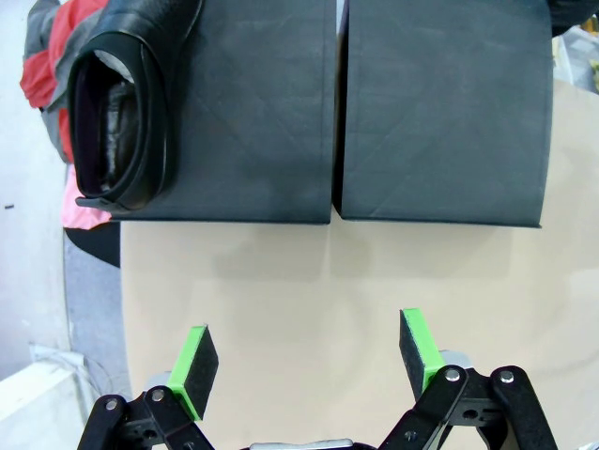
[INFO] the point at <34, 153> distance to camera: 131 centimetres
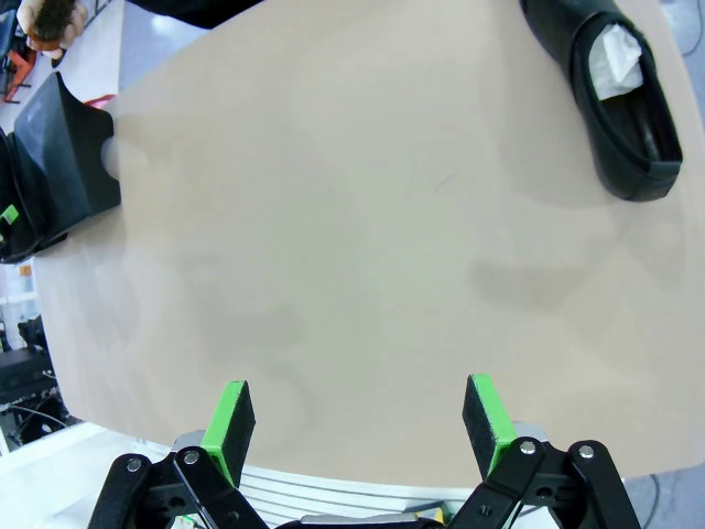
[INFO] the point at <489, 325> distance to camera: 35 centimetres
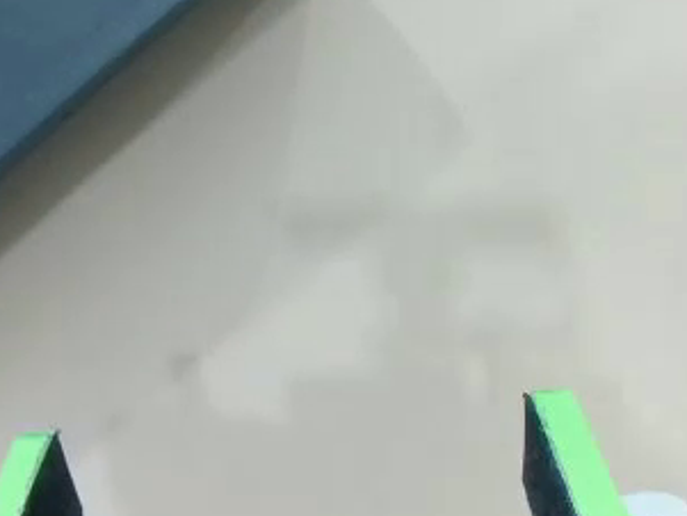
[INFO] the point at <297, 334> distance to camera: 25 centimetres
